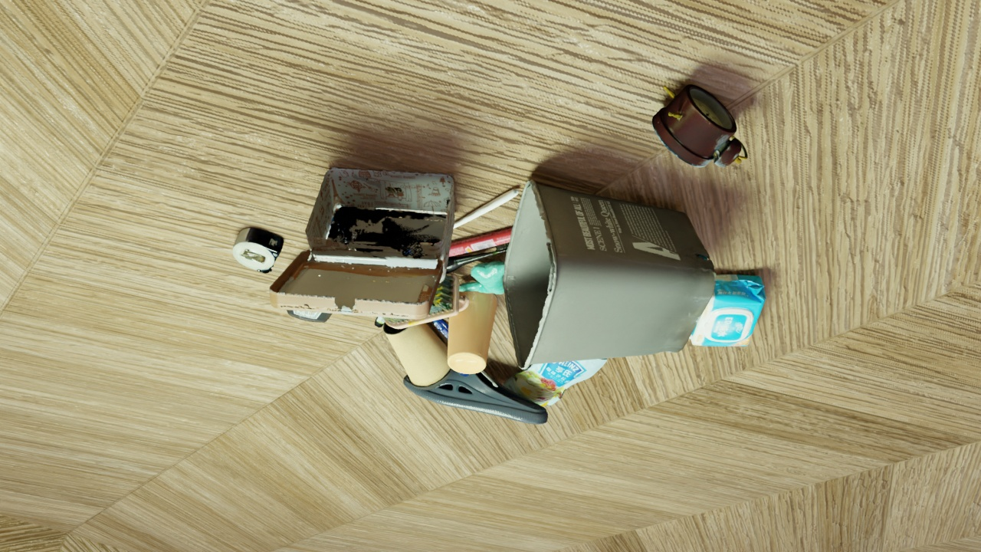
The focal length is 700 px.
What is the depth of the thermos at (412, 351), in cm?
118.3
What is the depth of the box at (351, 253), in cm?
86.4
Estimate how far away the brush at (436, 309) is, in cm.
107.8
